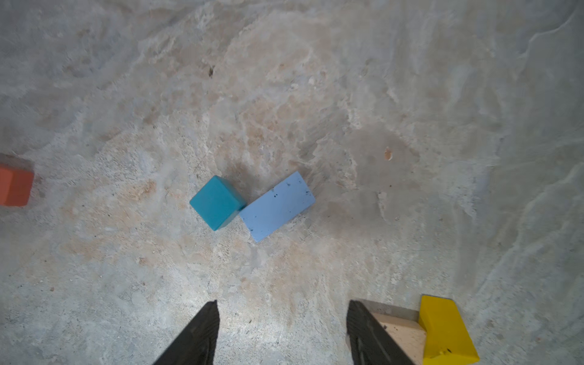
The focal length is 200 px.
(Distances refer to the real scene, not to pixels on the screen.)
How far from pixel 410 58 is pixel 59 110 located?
328 mm

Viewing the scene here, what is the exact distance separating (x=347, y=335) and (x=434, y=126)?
19.3 centimetres

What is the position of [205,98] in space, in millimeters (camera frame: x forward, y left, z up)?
(190, 71, 86)

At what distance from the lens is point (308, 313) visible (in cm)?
18.5

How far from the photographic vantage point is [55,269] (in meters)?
0.189

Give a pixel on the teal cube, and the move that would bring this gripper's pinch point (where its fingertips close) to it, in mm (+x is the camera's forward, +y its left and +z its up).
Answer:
(217,202), offset (66, 49, 47)

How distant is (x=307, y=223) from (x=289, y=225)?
0.017 meters

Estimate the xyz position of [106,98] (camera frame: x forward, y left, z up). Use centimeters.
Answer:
(19.2, 16.3, 8.7)

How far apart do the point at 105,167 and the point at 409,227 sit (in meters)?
0.284

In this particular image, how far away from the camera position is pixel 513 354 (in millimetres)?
181

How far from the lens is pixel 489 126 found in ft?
0.608

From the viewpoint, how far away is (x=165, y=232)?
188mm

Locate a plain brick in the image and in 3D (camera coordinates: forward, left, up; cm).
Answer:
[401,331], at (16.9, -10.0, -10.4)

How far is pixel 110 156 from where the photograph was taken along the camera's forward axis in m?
0.190

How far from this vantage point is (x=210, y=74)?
190 millimetres

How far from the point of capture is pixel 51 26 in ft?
0.635
